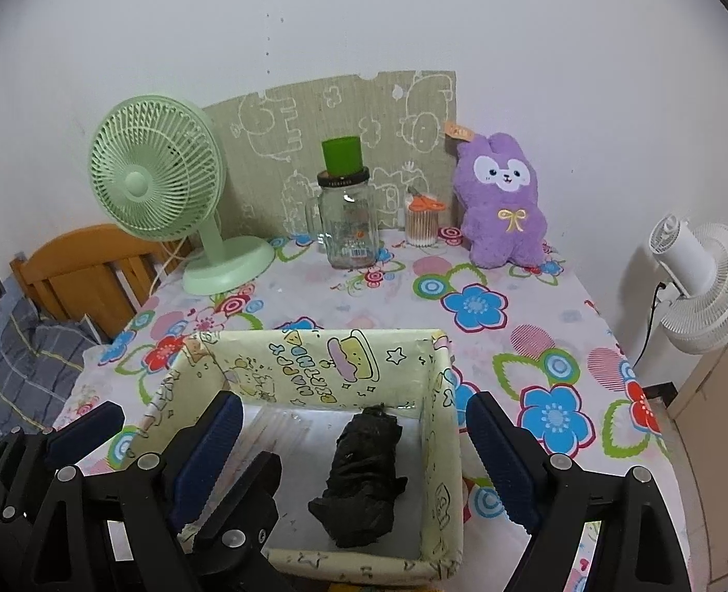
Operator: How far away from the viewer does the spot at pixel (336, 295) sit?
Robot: 16.9 inches
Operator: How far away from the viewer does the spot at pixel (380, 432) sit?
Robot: 8.3 inches
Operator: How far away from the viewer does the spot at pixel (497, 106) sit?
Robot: 17.2 inches
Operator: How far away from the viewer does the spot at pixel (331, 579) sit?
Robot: 3.8 inches
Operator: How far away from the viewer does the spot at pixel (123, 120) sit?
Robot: 10.6 inches
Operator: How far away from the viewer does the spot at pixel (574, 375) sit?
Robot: 10.7 inches
